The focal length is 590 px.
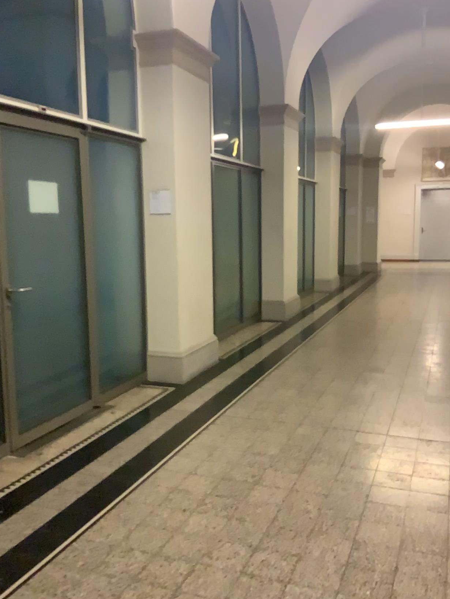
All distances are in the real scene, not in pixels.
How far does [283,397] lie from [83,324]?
5.59ft

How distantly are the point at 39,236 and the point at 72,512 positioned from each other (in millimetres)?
1875

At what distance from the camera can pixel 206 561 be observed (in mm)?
2533

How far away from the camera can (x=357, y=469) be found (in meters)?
3.42

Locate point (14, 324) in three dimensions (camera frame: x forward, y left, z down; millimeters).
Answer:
(3705, 1326, 156)

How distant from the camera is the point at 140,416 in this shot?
436cm

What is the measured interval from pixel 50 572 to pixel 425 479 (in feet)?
6.63

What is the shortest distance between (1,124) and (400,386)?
11.9 ft

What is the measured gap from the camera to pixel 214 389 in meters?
5.00

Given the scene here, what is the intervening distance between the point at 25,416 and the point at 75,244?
1307mm

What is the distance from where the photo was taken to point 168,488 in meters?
3.22

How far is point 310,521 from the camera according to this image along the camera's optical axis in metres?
2.86

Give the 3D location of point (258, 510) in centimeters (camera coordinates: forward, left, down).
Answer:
(297, -17, 107)

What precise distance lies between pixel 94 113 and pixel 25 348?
6.98 ft

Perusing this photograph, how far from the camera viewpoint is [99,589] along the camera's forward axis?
2.36 metres

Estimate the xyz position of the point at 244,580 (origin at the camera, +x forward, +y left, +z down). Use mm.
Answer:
(2400, -81, 1149)

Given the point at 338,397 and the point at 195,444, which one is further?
the point at 338,397

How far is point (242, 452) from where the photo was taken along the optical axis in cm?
369

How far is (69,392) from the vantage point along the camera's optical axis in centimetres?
441
